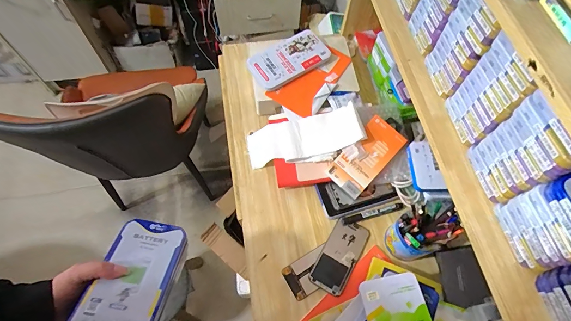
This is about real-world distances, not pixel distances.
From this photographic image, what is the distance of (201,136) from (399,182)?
112.6cm

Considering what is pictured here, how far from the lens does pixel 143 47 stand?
5.529 feet

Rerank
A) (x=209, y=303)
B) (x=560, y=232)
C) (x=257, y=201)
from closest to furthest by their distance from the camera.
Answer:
(x=560, y=232)
(x=257, y=201)
(x=209, y=303)

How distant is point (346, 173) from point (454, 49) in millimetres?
323

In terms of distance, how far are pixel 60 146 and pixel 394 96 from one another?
80.4cm

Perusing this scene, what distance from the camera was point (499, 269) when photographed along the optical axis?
18.99 inches

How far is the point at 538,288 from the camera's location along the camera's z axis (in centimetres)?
46.1

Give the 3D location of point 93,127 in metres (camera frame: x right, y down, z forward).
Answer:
(-0.427, -0.073, 0.727)

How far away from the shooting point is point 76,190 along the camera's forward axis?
155.7cm

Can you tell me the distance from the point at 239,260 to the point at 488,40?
902mm

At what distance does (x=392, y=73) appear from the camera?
2.634 ft

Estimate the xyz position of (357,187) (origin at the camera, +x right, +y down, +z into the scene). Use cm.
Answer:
(16.4, 6.2, 74.3)

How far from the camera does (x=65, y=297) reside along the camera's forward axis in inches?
16.56

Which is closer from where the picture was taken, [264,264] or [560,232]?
[560,232]

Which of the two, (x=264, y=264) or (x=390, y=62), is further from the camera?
(x=390, y=62)

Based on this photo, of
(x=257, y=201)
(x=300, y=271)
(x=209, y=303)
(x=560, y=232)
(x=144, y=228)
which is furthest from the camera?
(x=209, y=303)

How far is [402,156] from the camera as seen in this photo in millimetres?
757

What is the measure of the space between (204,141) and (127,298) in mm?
1263

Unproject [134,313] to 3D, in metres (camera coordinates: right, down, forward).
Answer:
(-0.192, 0.195, 0.415)

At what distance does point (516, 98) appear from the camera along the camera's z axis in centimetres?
44.6

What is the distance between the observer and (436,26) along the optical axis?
61.9cm

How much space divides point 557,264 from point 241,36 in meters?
1.48

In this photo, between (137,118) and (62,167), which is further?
(62,167)
